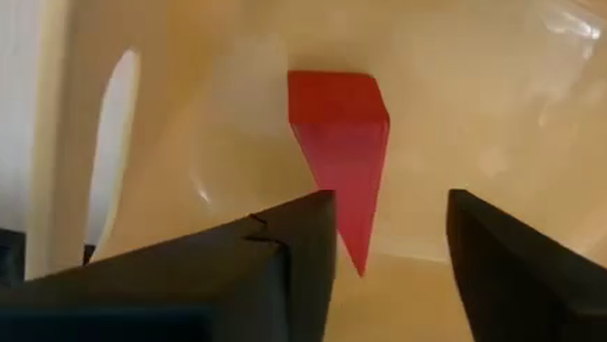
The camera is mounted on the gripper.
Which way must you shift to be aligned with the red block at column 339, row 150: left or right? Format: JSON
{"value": "left"}
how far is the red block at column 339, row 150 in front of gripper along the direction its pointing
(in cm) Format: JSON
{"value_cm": 1.3}
